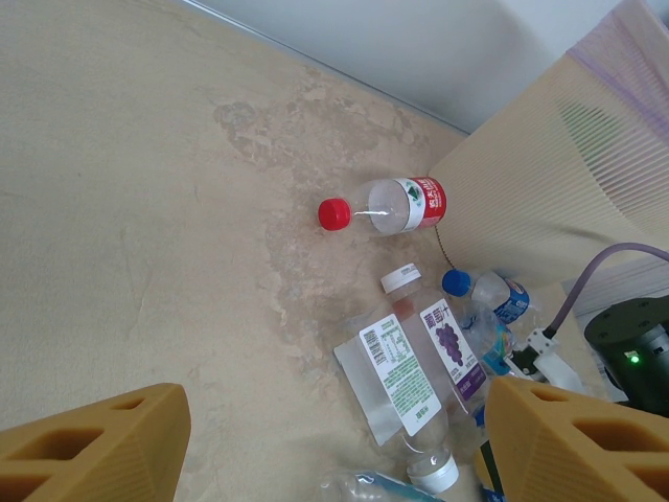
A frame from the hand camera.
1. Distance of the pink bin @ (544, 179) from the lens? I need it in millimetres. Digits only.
441
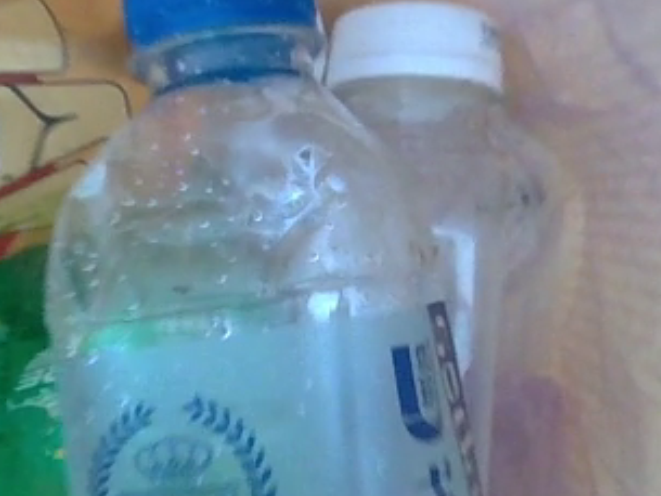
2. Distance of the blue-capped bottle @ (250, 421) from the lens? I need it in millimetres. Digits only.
113
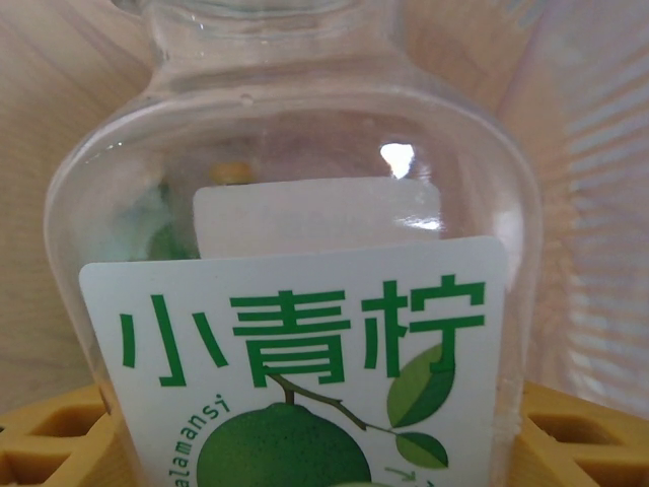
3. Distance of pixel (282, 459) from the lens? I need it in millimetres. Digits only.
57
